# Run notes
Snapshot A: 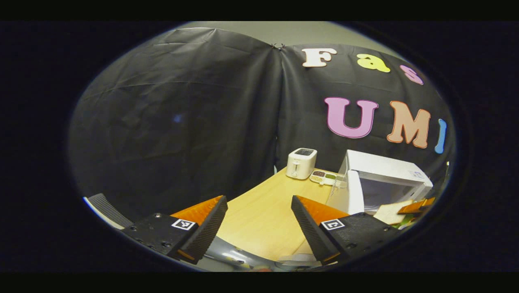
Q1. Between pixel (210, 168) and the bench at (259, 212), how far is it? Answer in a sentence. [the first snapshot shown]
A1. Going straight from the bench at (259, 212) to pixel (210, 168) covers 13.7 inches.

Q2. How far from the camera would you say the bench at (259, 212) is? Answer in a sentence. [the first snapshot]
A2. By my estimate, the bench at (259, 212) is 15.2 inches from the camera.

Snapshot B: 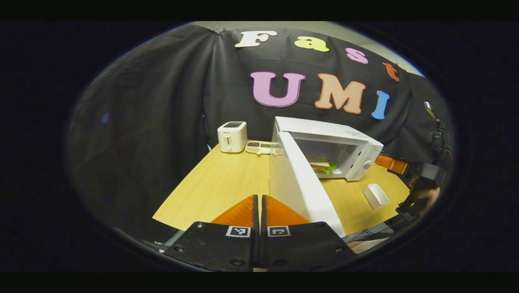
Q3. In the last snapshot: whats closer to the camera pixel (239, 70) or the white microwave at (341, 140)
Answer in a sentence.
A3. When pixel (239, 70) and the white microwave at (341, 140) are compared by distance to the camera, the closer is the white microwave at (341, 140).

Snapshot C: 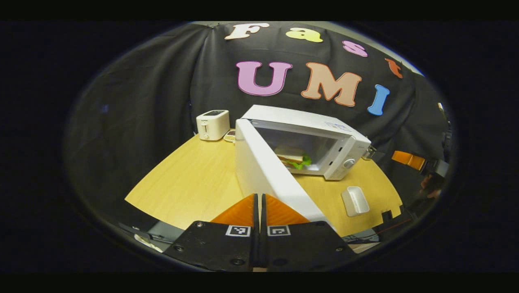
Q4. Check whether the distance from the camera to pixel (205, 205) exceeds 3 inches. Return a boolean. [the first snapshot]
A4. true

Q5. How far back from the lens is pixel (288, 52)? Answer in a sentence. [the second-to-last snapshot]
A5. Looking through the camera, pixel (288, 52) is about 22.6 inches away.

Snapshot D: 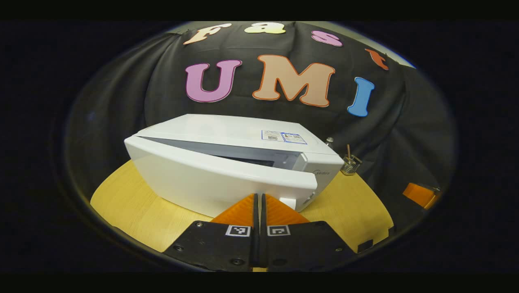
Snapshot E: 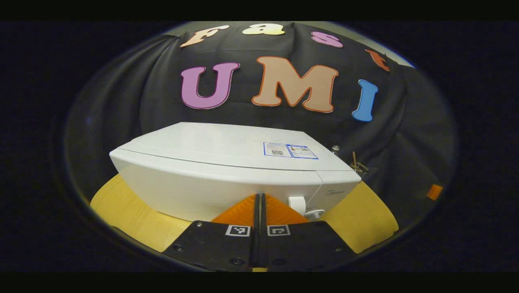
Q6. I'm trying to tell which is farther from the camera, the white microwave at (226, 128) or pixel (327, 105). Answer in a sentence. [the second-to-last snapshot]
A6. Comparing pixel (327, 105) and the white microwave at (226, 128), the more distant object is pixel (327, 105).

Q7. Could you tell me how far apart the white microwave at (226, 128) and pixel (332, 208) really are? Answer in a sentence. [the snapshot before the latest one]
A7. From the white microwave at (226, 128) to pixel (332, 208) it is 16.6 inches.

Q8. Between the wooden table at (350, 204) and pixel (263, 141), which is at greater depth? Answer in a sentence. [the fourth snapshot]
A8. Between the wooden table at (350, 204) and pixel (263, 141), the greater distance from the camera belongs to the wooden table at (350, 204).

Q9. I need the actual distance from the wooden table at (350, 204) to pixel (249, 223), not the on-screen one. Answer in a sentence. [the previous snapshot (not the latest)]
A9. In the real scene, the wooden table at (350, 204) and pixel (249, 223) are separated by 18.4 inches, point to point.

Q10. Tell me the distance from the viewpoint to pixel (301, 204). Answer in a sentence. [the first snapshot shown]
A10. Pixel (301, 204) has a depth from the camera of 4.4 inches.

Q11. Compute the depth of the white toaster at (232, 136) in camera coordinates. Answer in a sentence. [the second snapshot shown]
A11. The depth of the white toaster at (232, 136) is 23.7 inches.

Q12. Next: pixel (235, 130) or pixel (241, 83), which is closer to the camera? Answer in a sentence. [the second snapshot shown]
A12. Of pixel (235, 130) and pixel (241, 83), the lower depth value goes to pixel (235, 130).

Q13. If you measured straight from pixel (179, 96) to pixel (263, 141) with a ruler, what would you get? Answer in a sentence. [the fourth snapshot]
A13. Going straight from pixel (179, 96) to pixel (263, 141) covers 24.4 inches.

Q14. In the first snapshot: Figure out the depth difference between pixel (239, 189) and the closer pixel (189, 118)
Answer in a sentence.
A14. Subtracting the depth of pixel (189, 118) from that of pixel (239, 189) gives 11.6 inches.

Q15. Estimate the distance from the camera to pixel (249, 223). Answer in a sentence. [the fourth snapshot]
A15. In camera coordinates, pixel (249, 223) has a depth of 3.2 inches.

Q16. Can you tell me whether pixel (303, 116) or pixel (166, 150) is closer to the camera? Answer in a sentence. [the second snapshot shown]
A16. Between pixel (303, 116) and pixel (166, 150), the one closer to the camera is pixel (166, 150).

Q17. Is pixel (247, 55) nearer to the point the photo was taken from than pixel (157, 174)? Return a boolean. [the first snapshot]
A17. false

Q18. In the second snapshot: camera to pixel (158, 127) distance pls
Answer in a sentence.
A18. The scene depth at pixel (158, 127) is 17.8 inches.

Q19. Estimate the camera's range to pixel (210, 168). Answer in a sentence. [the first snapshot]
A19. In camera coordinates, pixel (210, 168) has a depth of 23.5 inches.

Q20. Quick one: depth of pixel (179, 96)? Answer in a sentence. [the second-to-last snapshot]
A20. Measured from the camera, pixel (179, 96) is 21.8 inches away.

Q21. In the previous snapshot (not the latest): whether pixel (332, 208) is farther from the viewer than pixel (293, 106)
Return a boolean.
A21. false

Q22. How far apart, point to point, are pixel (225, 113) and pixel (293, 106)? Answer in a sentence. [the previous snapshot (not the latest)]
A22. In the real scene, pixel (225, 113) and pixel (293, 106) are separated by 12.6 inches, point to point.

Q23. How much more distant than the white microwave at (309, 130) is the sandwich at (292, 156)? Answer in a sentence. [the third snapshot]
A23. Behind the white microwave at (309, 130), at a greater camera distance, sits the sandwich at (292, 156), by 4.0 inches.

